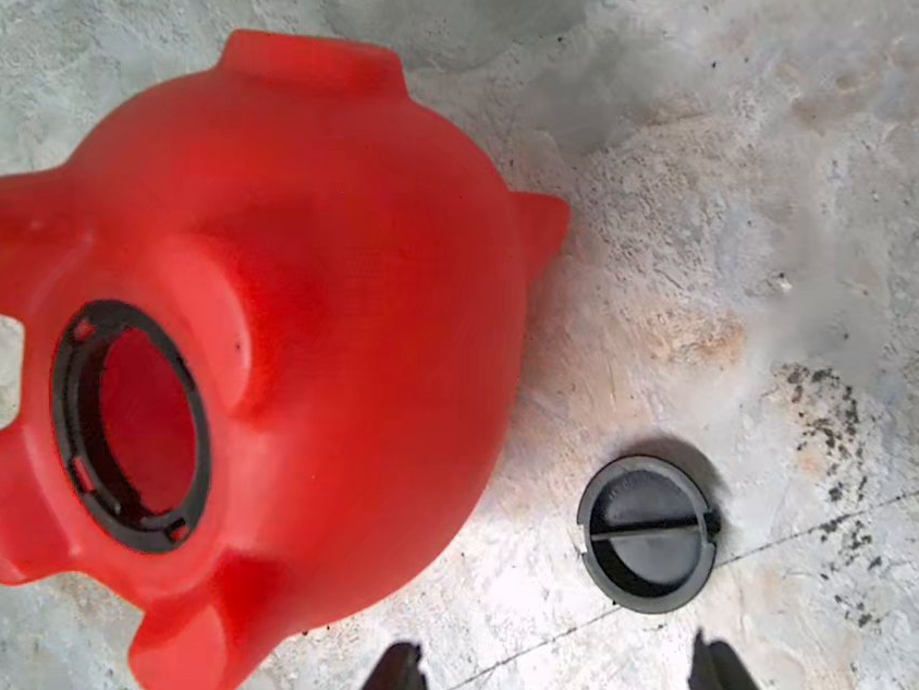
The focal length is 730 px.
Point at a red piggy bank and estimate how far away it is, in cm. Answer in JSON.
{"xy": [262, 274], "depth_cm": 11.8}
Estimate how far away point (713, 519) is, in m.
0.18
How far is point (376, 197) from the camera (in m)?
0.13
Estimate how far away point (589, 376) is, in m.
0.20
